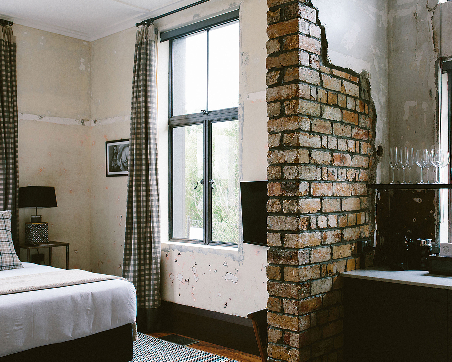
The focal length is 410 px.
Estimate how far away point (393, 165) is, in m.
2.875
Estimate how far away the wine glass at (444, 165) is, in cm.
267.4
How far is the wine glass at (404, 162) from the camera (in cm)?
282.0
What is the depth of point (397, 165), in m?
2.910
